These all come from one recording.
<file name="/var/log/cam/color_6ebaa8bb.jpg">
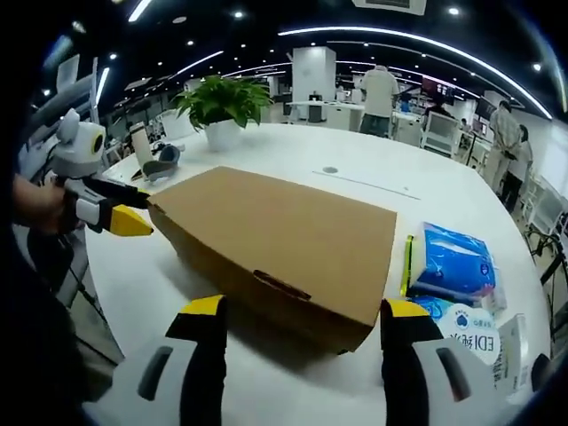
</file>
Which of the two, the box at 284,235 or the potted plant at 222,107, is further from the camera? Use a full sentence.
Of the pair the box at 284,235 and the potted plant at 222,107, the one farther out is the potted plant.
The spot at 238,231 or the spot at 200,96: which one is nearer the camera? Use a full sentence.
Checking the spot at 238,231 against the spot at 200,96, the one with less depth is the spot at 238,231.
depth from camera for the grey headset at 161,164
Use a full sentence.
From the viewpoint of this photo, the grey headset at 161,164 is 456 millimetres away.
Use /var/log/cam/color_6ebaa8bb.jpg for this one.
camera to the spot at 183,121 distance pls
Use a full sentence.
The z-distance from the camera to the spot at 183,121 is 1015 millimetres.
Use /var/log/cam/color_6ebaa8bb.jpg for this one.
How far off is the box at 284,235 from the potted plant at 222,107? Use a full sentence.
Going straight from the potted plant at 222,107 to the box at 284,235 covers 596 millimetres.
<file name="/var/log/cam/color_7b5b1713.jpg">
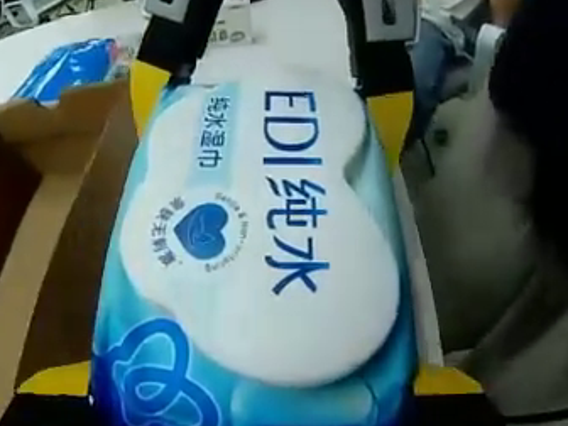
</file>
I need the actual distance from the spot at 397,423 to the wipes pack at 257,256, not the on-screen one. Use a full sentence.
The estimated distance from the wipes pack at 257,256 to the spot at 397,423 is 59 millimetres.
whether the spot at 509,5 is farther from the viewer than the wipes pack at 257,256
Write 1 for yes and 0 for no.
1
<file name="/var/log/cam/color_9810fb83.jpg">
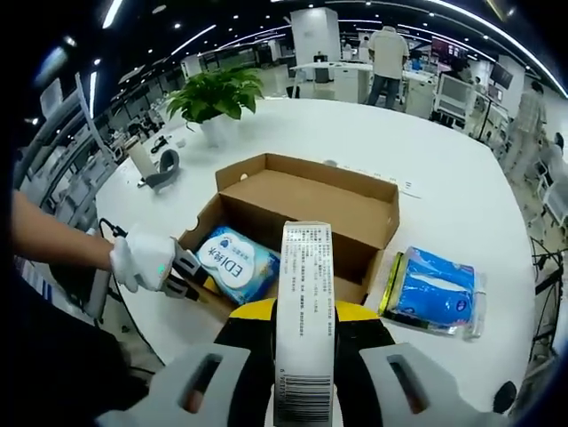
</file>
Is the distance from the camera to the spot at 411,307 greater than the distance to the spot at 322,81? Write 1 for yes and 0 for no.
0
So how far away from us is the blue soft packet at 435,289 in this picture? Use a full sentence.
The distance between the lens and the blue soft packet at 435,289 is 192 millimetres.
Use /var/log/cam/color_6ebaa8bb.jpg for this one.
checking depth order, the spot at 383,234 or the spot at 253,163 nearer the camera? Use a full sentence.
Between the spot at 383,234 and the spot at 253,163, the one more in the foreground is the spot at 383,234.
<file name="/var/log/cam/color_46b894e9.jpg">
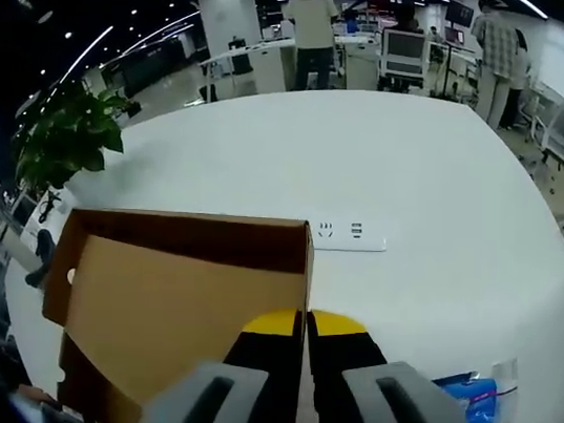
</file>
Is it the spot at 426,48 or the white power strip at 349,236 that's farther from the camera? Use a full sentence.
Of the spot at 426,48 and the white power strip at 349,236, the one farther from the camera is the spot at 426,48.
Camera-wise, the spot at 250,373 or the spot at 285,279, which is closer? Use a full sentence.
Between the spot at 250,373 and the spot at 285,279, the lens is nearest to the spot at 250,373.
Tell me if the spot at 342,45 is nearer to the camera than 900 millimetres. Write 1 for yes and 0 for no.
0
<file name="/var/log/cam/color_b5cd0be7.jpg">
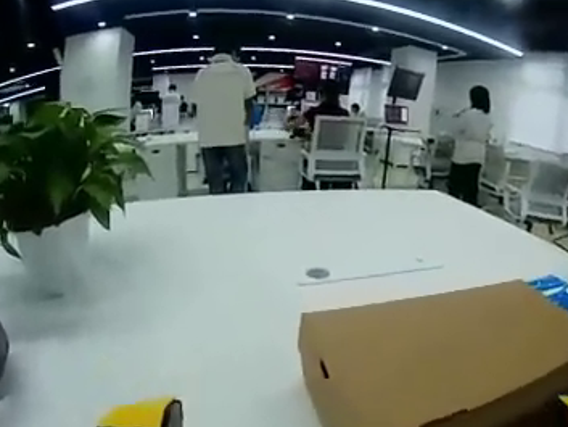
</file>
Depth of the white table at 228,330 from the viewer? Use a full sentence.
Looking through the camera, the white table at 228,330 is about 427 millimetres away.
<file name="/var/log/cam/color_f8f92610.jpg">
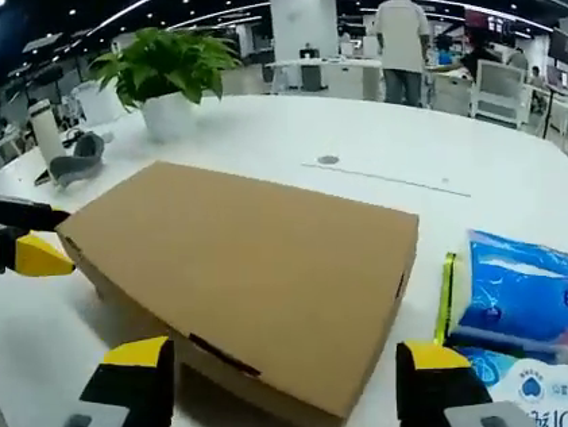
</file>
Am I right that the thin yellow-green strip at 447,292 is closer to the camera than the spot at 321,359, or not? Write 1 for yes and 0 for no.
0
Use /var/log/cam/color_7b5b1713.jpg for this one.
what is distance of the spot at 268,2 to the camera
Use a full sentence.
Relative to the camera, the spot at 268,2 sits at a depth of 528 millimetres.
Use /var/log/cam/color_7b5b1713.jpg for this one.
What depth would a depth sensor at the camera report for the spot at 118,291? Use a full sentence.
The spot at 118,291 appears at a camera distance of 84 millimetres.
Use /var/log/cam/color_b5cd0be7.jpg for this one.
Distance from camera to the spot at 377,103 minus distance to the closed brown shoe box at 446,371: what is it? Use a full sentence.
From the viewpoint, the spot at 377,103 is farther than the closed brown shoe box at 446,371 by approximately 6074 millimetres.
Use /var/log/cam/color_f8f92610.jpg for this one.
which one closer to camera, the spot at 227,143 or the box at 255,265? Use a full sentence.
Between the spot at 227,143 and the box at 255,265, the one more in the foreground is the box at 255,265.
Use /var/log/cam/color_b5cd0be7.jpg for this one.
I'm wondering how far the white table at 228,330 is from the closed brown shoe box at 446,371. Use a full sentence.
The distance from the closed brown shoe box at 446,371 to the white table at 228,330 is 288 millimetres.
